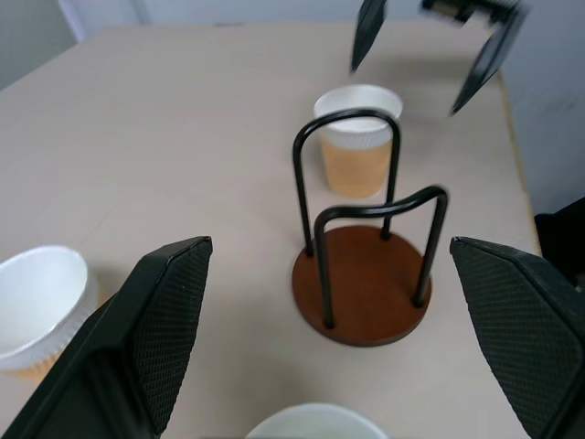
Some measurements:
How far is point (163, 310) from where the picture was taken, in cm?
6.9 cm
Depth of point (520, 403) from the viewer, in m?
0.072 m
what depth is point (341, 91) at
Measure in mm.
320 mm
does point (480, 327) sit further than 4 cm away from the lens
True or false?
true
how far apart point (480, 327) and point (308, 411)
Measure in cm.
9.3 cm
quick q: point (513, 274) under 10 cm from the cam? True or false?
true
